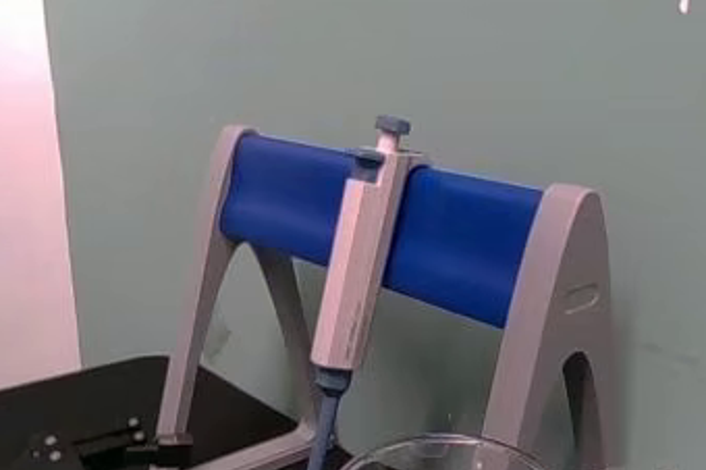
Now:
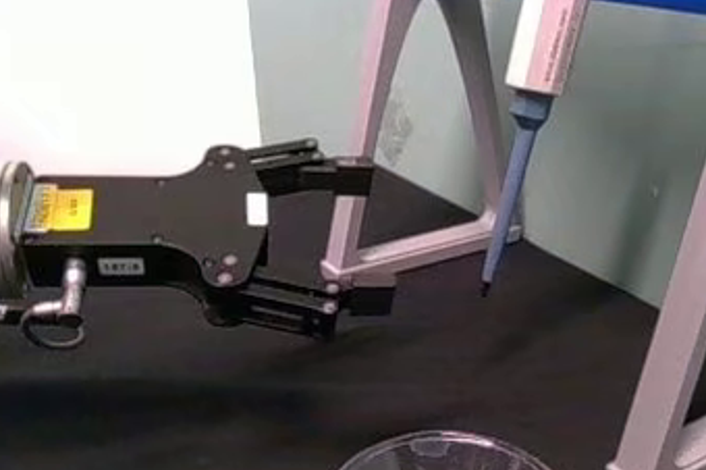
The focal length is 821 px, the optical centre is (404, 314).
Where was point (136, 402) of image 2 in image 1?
out of view
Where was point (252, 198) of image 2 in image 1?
out of view
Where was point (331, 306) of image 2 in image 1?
out of view
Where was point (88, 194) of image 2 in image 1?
out of view
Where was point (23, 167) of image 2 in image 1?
out of view
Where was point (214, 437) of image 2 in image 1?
out of view
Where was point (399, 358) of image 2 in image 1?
out of view
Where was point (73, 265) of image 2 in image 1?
out of view
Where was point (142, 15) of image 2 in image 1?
out of view
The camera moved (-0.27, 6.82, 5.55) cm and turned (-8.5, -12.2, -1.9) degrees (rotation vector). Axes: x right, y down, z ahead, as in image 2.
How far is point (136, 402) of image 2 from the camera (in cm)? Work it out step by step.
Match in image 1: out of view, so can't triangulate
Depth by eye ≈ 44.5 cm
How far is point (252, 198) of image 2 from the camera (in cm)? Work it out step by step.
Match in image 1: out of view, so can't triangulate
Depth by eye ≈ 34.7 cm
